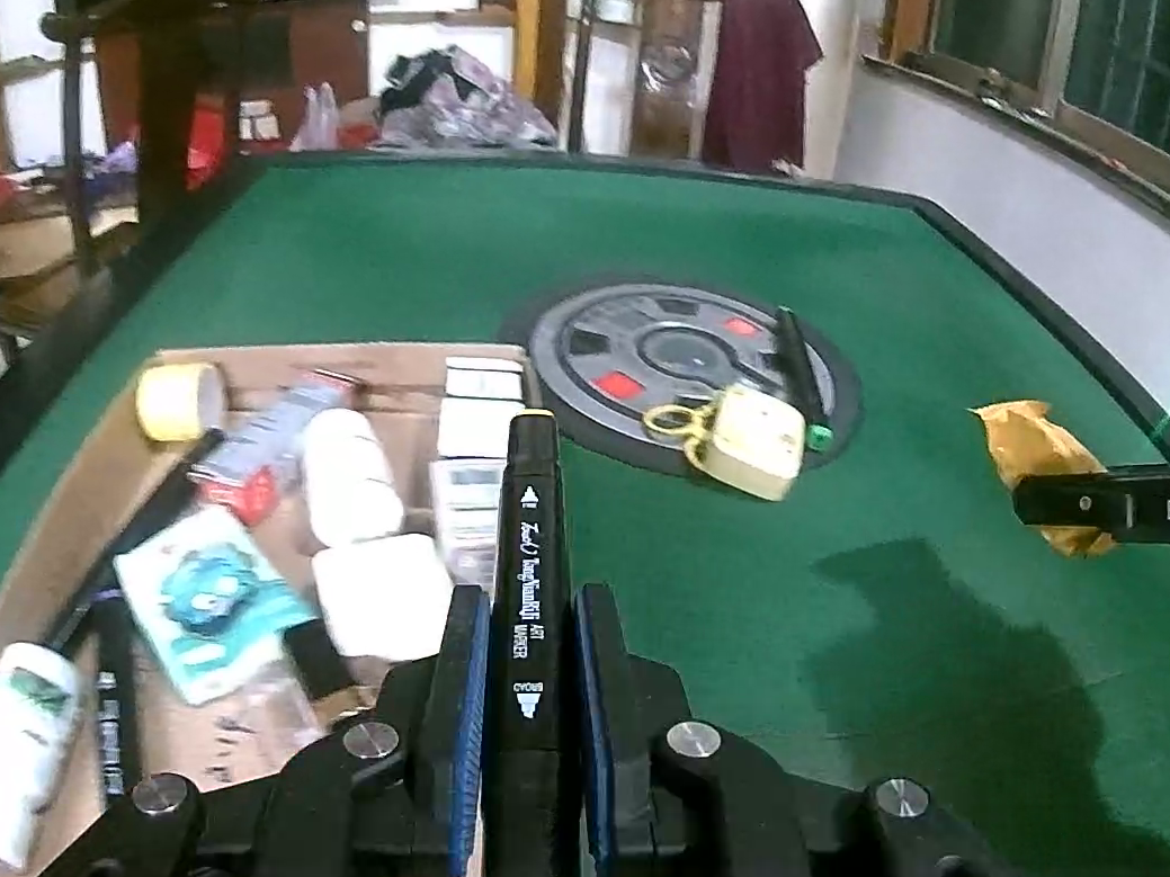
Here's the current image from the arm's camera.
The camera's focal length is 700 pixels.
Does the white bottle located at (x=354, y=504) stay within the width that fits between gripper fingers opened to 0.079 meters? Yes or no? Yes
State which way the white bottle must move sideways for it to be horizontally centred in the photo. Right
